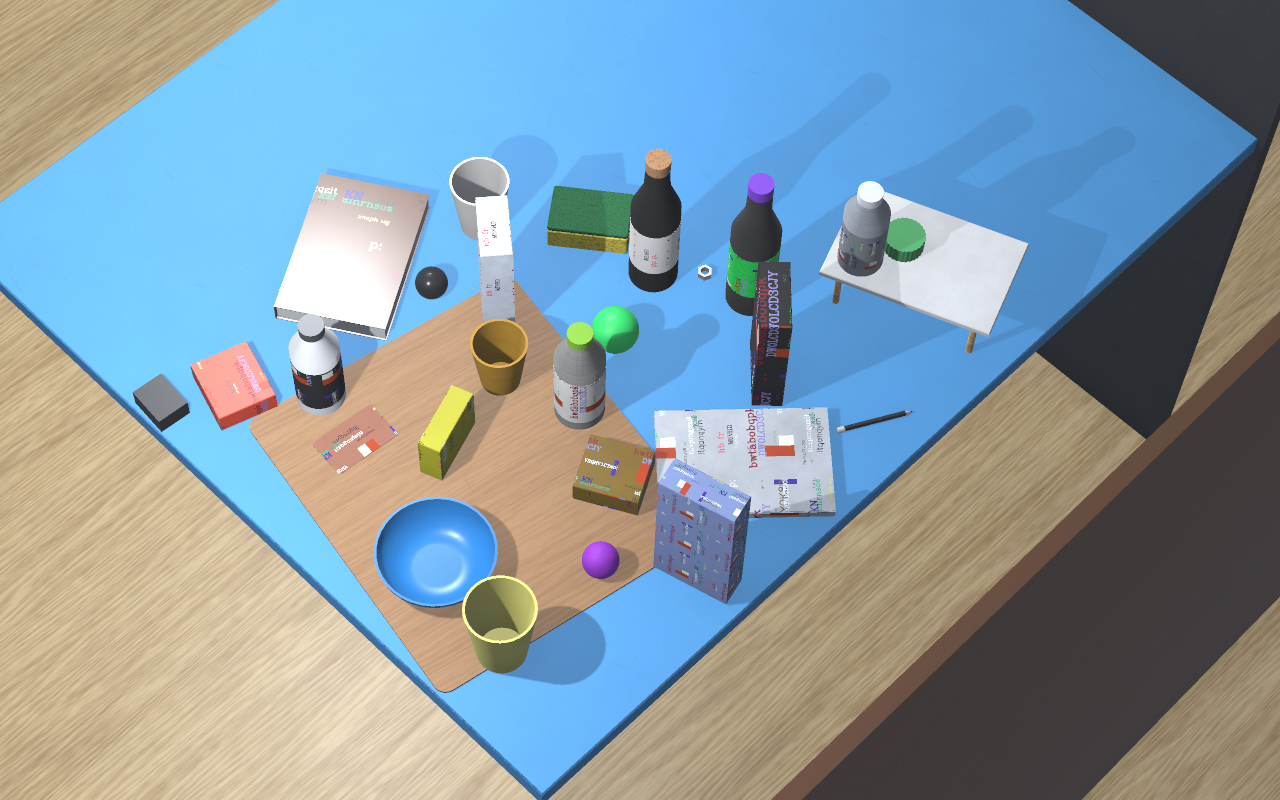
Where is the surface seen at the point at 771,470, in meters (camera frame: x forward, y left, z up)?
(3.160, -0.152, -0.082)

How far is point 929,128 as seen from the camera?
343.8 cm

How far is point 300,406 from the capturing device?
3204mm

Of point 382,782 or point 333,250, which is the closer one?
point 333,250

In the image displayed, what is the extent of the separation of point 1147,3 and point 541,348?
35.09 inches

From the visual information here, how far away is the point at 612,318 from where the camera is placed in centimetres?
321.3

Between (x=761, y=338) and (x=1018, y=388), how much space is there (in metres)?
1.126

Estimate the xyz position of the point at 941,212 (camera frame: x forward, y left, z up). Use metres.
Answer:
(3.286, -0.363, 0.226)

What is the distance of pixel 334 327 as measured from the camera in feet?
10.700

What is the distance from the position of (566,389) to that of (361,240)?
1.168 ft

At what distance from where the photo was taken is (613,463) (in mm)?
3140

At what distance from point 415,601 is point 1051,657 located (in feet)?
2.305

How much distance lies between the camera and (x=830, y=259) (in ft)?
10.652

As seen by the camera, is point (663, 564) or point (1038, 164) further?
point (1038, 164)

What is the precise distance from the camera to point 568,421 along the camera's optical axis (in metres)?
3.186

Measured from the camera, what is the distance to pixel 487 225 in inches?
123.05

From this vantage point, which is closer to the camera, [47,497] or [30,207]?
[30,207]
